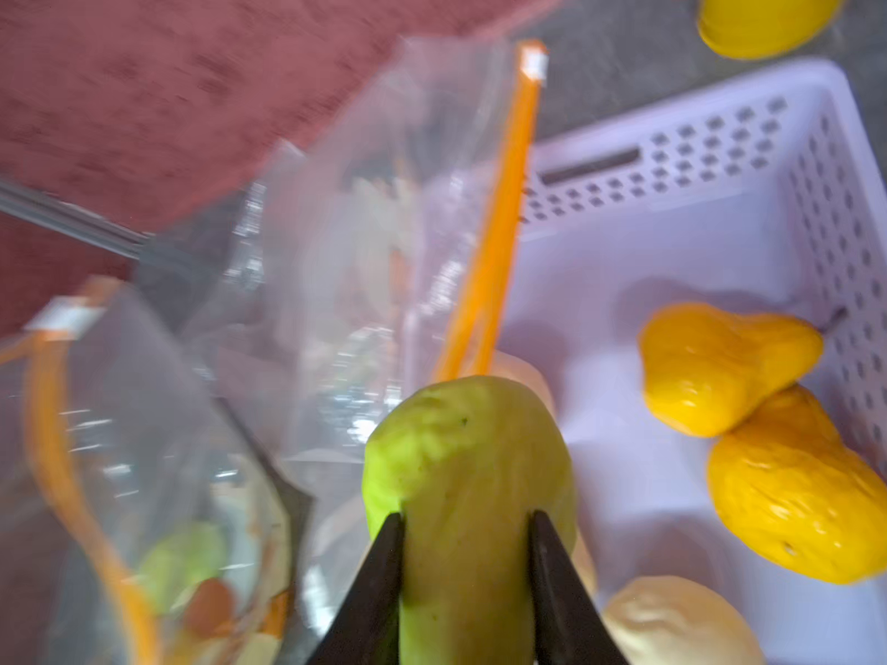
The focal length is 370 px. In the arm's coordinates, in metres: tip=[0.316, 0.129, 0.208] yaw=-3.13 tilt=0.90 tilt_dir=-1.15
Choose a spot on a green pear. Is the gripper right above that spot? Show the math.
Green pear: at (464, 444)
Going straight down, the gripper lands at: (471, 538)
Gap right in the picture ≈ 0.002 m
Gap up in the picture ≈ 0.021 m
Picture right, in the arm's axes = (cos(yaw), sin(yaw)) = (cos(-3.13), sin(-3.13)) = (-1.000, -0.012)
Picture up, in the arm's axes = (-sin(yaw), cos(yaw)) = (0.012, -1.000)
Move = gap right × picture right + gap up × picture up = 0.002 × (-1.000, -0.012) + 0.021 × (0.012, -1.000) = (-0.002, -0.021) m
Target = tip + move = (0.316, 0.129) + (-0.002, -0.021) = (0.314, 0.108) m
Distance to move = √((-0.002)² + (-0.021)²) = 0.021 m
Lined up (within 0.02 m)? 0.021 ≥ 0.02, so no
